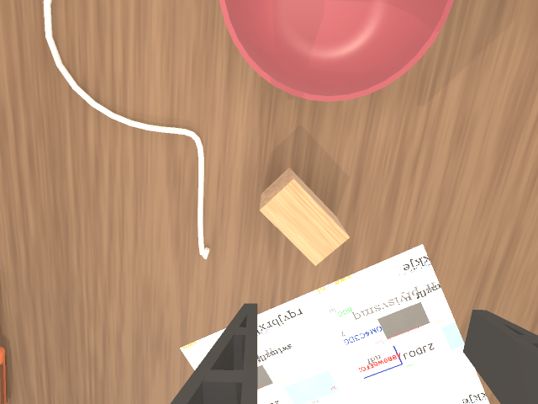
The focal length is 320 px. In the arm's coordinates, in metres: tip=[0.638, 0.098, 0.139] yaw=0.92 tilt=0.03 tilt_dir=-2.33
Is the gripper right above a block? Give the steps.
Block: at (302, 217)
Going straight down, the gripper lands at: (323, 239)
Offset right in the picture ≈ -0.014 m
Offset up in the picture ≈ 0.013 m
Picture right, in the arm's axes = (cos(yaw), sin(yaw)) = (cos(0.92), sin(0.92)) = (0.606, 0.796)
Picture up, in the arm's axes = (-sin(yaw), cos(yaw)) = (-0.796, 0.606)
Move = offset right · picture right + offset up · picture up = -0.014 · (0.606, 0.796) + 0.013 · (-0.796, 0.606) = (-0.019, -0.003) m
New position = tip + move = (0.638, 0.098) + (-0.019, -0.003) = (0.619, 0.095) m
Length of the move = √((-0.019)² + (-0.003)²) = 0.019 m
Lined up (within 0.02 m)? 0.019 < 0.02, so yes
